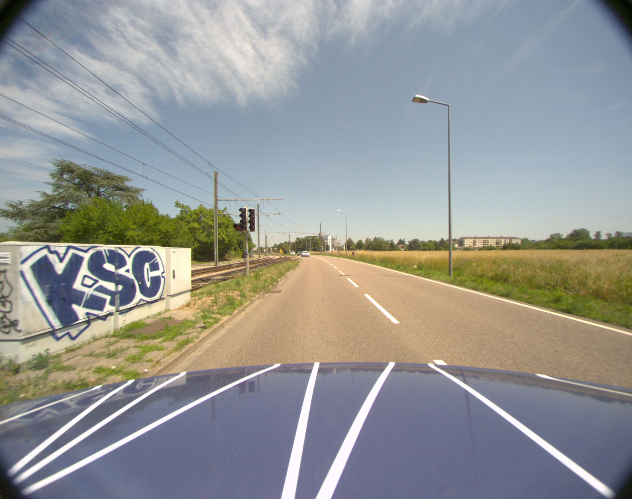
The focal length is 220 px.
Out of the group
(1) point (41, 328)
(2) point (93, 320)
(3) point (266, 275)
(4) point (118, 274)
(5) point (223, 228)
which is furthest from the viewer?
(5) point (223, 228)

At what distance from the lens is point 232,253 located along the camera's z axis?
180 ft

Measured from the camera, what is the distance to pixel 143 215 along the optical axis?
21297mm

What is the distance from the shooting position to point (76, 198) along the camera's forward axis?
2988 cm

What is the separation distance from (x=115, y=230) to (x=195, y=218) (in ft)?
59.2

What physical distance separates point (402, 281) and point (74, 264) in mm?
11132

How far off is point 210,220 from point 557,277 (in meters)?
41.0

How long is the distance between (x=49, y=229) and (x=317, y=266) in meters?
34.8

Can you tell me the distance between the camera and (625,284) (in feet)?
19.0

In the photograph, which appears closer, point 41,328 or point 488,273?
point 41,328

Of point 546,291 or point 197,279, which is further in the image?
point 197,279

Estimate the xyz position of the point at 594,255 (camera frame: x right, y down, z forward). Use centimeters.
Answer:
(1290, 18, 1031)

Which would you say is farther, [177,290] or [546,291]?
[546,291]

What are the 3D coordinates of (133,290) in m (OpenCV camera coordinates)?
(-3.32, 0.70, 4.01)

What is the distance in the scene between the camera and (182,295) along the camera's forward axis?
542cm

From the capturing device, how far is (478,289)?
814cm

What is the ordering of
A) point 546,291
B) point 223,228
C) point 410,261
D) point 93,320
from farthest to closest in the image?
point 223,228 → point 410,261 → point 546,291 → point 93,320

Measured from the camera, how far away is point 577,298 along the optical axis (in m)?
6.05

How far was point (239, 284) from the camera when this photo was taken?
7.95 meters

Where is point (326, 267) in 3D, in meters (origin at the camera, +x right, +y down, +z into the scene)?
(0.90, 1.46, 21.10)

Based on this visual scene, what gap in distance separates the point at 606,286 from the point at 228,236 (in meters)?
42.9

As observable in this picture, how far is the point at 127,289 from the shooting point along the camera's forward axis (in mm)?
3882

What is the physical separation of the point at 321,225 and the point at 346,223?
35412mm
